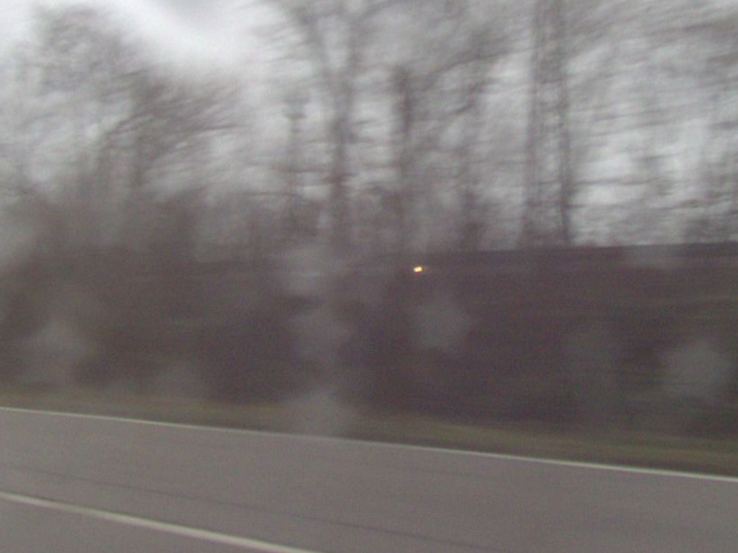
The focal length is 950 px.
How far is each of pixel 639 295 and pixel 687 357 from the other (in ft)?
5.18

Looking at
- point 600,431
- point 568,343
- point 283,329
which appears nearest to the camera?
point 600,431

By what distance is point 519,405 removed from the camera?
14254 mm

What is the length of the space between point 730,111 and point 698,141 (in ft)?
4.40

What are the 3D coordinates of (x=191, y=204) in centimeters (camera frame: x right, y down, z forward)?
(-423, -167, 2267)

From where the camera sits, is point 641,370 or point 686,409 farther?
point 641,370

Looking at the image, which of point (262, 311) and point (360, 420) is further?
point (262, 311)

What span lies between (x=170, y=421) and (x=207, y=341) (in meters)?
7.20

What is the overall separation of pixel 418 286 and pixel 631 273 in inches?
158

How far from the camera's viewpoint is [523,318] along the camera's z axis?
16.1m

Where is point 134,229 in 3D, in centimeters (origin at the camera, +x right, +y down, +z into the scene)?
(-590, -115, 2396)

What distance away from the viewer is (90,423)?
1234 cm

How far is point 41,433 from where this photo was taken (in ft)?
37.1

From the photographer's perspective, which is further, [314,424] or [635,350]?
[635,350]

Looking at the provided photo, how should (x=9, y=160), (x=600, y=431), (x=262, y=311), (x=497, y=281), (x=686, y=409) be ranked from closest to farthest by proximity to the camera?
(x=600, y=431) → (x=686, y=409) → (x=497, y=281) → (x=262, y=311) → (x=9, y=160)

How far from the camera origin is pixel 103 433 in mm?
11230

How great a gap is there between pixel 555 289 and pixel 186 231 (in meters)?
10.4

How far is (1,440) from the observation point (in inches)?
425

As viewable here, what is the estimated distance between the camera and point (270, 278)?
20.3 m

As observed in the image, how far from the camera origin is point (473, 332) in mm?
16212

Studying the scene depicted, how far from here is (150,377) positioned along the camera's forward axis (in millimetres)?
21748

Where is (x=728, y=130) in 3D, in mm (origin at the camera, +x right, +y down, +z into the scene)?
(11650, -4582, 30610)

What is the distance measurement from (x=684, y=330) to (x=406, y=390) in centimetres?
499
